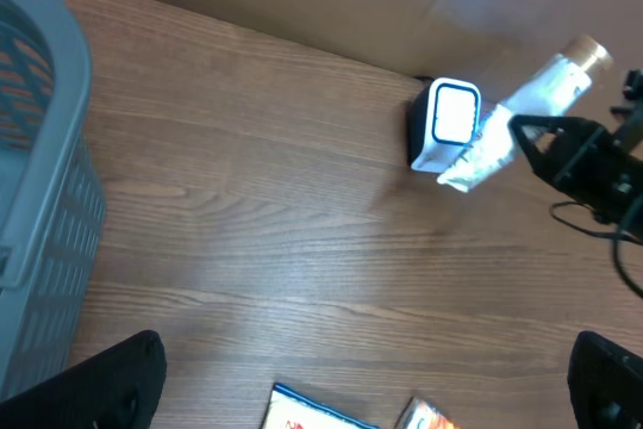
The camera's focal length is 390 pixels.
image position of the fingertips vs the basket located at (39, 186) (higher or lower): Lower.
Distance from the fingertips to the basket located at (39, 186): 0.204 m.
